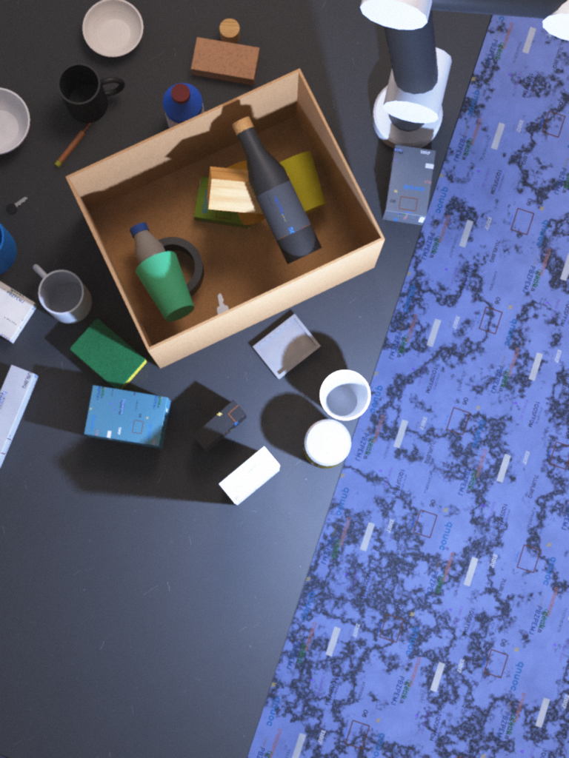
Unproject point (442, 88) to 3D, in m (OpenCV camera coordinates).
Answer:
(0.248, -0.456, 2.070)

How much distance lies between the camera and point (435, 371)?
2968 millimetres

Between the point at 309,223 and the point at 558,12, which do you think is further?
the point at 309,223

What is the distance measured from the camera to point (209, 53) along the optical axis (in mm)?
2248

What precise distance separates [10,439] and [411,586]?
1.09 meters

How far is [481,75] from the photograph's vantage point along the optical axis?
3.05 meters

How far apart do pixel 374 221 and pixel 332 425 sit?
0.33m

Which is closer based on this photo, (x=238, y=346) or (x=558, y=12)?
(x=558, y=12)

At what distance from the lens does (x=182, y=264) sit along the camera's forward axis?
7.327 feet

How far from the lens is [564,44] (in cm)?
305.8

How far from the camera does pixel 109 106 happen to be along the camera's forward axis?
7.438 ft

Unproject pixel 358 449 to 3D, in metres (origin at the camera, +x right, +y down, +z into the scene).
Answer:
(0.165, 0.158, 2.947)

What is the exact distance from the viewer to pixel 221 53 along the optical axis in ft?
7.38

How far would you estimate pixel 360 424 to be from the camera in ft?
9.69

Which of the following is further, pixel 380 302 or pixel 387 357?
pixel 387 357

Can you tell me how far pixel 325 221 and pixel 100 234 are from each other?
0.38 m

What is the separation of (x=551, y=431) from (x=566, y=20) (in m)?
1.33
